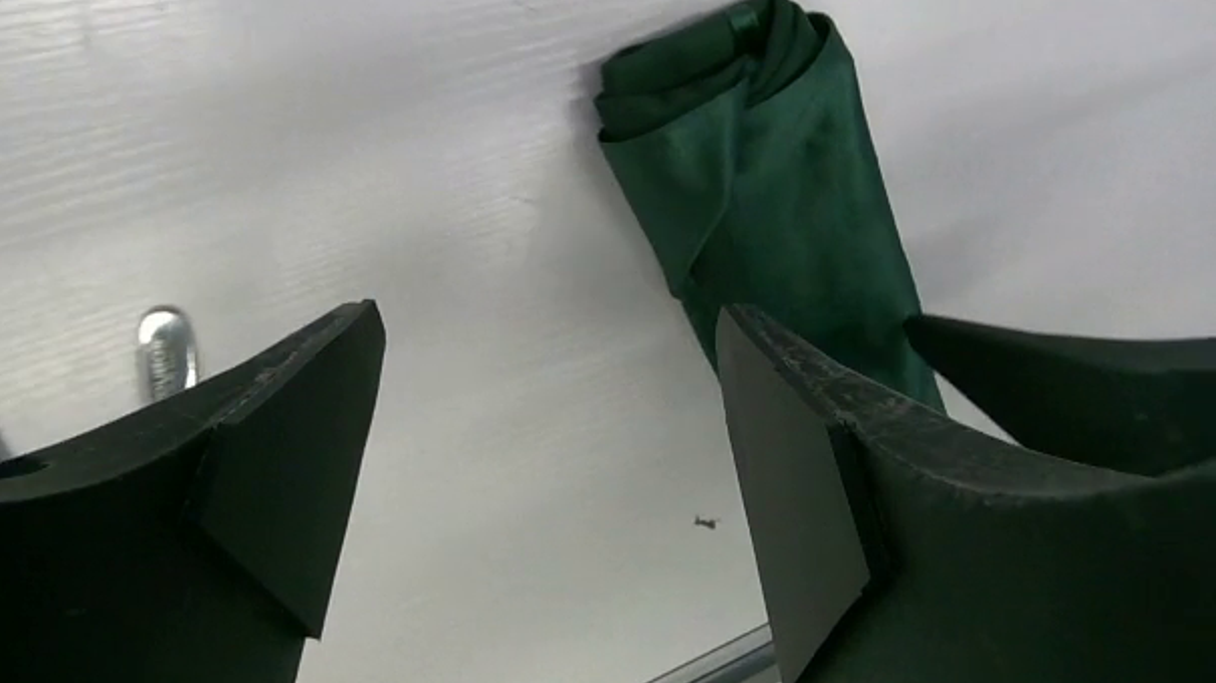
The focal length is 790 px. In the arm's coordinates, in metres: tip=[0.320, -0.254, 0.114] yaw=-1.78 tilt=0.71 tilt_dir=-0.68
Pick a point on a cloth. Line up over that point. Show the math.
Cloth: pixel (736, 141)
Where the gripper would land: (439, 202)
Error right in the picture ≈ 0.088 m
Error up in the picture ≈ 0.018 m
Picture right, in the arm's axes = (cos(yaw), sin(yaw)) = (cos(-1.78), sin(-1.78)) = (-0.208, -0.978)
Picture up, in the arm's axes = (-sin(yaw), cos(yaw)) = (0.978, -0.208)
Move = error right × picture right + error up × picture up = 0.088 × (-0.208, -0.978) + 0.018 × (0.978, -0.208) = (-0.001, -0.090) m
New position = tip + move = (0.320, -0.254) + (-0.001, -0.090) = (0.319, -0.344) m
Distance to move = √((-0.001)² + (-0.090)²) = 0.090 m
Already lined up (within 0.02 m)? 0.090 ≥ 0.02, so no
